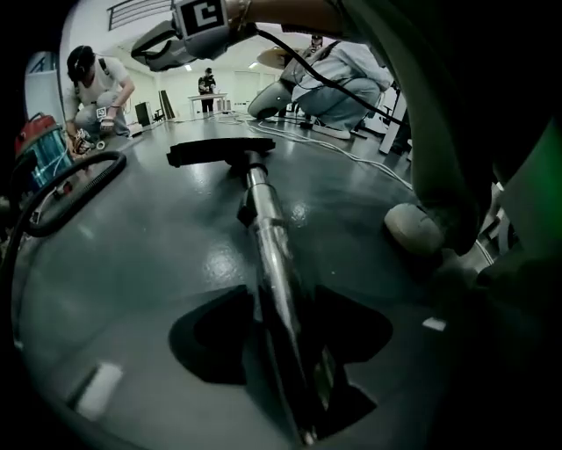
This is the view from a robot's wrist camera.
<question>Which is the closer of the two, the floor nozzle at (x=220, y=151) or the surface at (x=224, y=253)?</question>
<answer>The surface at (x=224, y=253) is closest.</answer>
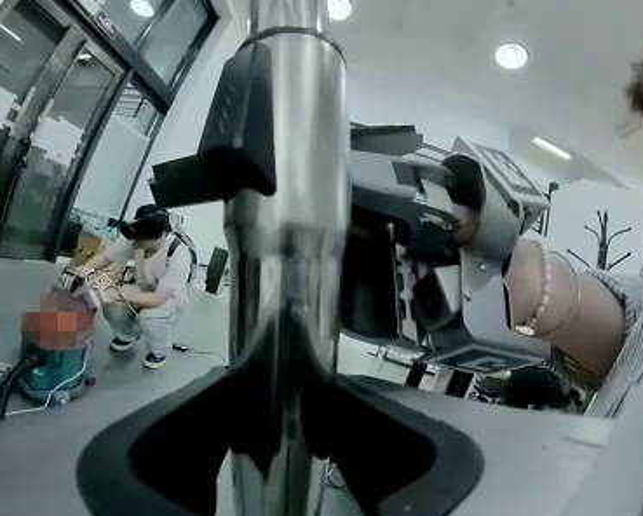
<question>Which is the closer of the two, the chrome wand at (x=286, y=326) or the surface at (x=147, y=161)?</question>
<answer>The chrome wand at (x=286, y=326) is closest.</answer>
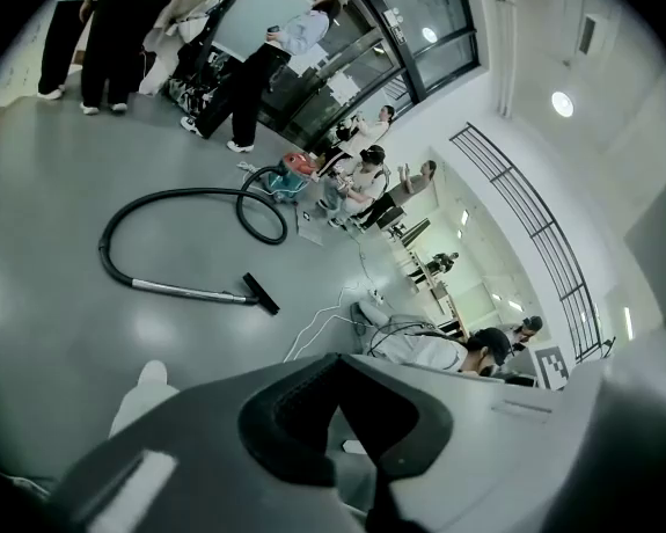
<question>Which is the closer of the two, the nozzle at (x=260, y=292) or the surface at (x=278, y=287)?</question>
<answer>The nozzle at (x=260, y=292) is closest.</answer>
